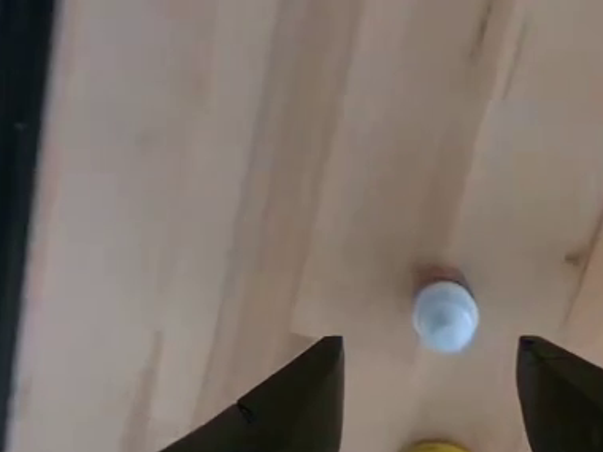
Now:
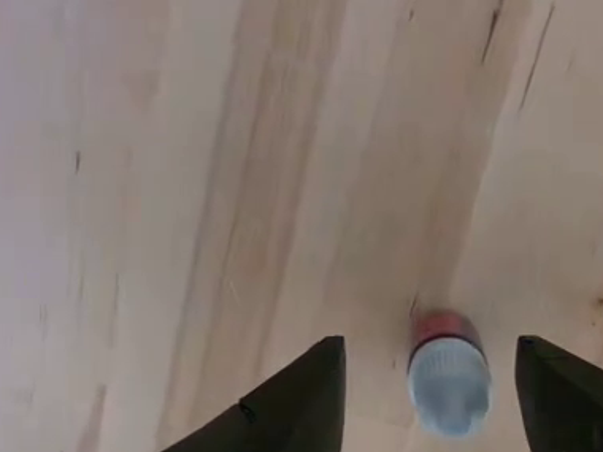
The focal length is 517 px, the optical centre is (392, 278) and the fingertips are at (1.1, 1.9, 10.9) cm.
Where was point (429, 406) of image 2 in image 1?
[429, 330]
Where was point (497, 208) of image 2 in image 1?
[487, 182]
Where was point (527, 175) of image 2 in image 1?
[511, 154]
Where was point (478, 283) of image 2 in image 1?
[471, 242]
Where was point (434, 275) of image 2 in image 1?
[433, 237]
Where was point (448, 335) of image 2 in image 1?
[445, 279]
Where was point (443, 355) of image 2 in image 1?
[441, 295]
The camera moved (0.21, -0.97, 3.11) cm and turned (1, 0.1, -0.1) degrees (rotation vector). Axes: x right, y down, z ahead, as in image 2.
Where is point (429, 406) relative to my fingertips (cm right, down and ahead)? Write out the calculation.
Match in image 1: (429, 330)
Lens distortion: small
Corrected for the turn = (429, 330) rotated by (-1, -0.1, 0.1) degrees = (428, 339)
Disparity in y = 339 − 406 = -67 px
Pixels from centre = 339 − 278 = 61 px
Depth = (focal length × move down − pixels from centre × move ahead) ÷ disparity = (517 × (-0.97) − 61 × 3.11) ÷ (-67) = (-501.49 − 189.71) ÷ (-67) = -691.2 ÷ (-67) = 10.3 cm
Right of the camera = (x − centre x) × depth ÷ focal length = (429 − 392) × 10.3 ÷ 517 = 0.7 cm
Down from the camera = (y − centre y) × depth ÷ focal length = (406 − 278) × 10.3 ÷ 517 = 2.6 cm
Offset = (right, down, depth) − fingertips = (0.7, 2.6, 10.3) − (1.1, 1.9, 10.9) = (-0.4, 0.7, -0.6) cm
Is that point where the fingertips would close? yes
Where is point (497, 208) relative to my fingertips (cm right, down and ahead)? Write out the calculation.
Match in image 1: (487, 182)
Lens distortion: small
Corrected for the turn = (487, 182) rotated by (-1, -0.1, 0.1) degrees = (486, 191)
Disparity in y = 191 − 208 = -17 px
Pixels from centre = 191 − 278 = -87 px
Depth = (focal length × move down − pixels from centre × move ahead) ÷ disparity = (517 × (-0.97) − (-87) × 3.11) ÷ (-17) = (-501.49 − (-270.57)) ÷ (-17) = -230.92 ÷ (-17) = 13.6 cm
Right of the camera = (x − centre x) × depth ÷ focal length = (497 − 392) × 13.6 ÷ 517 = 2.8 cm
Down from the camera = (y − centre y) × depth ÷ focal length = (208 − 278) × 13.6 ÷ 517 = -1.8 cm
Offset = (right, down, depth) − fingertips = (2.8, -1.8, 13.6) − (1.1, 1.9, 10.9) = (1.7, -3.7, 2.7) cm
Is that point where the fingertips would close? no
